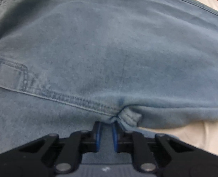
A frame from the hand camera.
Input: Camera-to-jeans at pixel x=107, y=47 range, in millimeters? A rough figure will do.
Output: 172 millimetres.
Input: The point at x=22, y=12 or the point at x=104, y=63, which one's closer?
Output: The point at x=104, y=63.
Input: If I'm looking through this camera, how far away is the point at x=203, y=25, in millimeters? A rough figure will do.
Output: 204 millimetres.
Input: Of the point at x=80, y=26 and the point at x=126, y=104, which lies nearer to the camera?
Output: The point at x=126, y=104.
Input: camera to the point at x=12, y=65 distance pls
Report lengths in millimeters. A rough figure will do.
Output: 170 millimetres.
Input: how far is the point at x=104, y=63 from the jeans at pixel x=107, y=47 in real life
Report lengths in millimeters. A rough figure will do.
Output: 24 millimetres.
